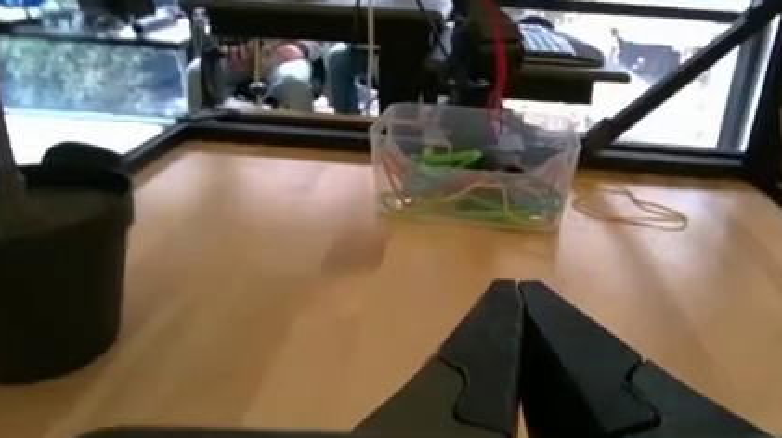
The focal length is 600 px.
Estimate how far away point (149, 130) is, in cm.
72.8
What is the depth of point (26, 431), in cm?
30.5
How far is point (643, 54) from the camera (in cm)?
349.6
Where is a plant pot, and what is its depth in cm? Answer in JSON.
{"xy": [13, 279], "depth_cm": 30.0}
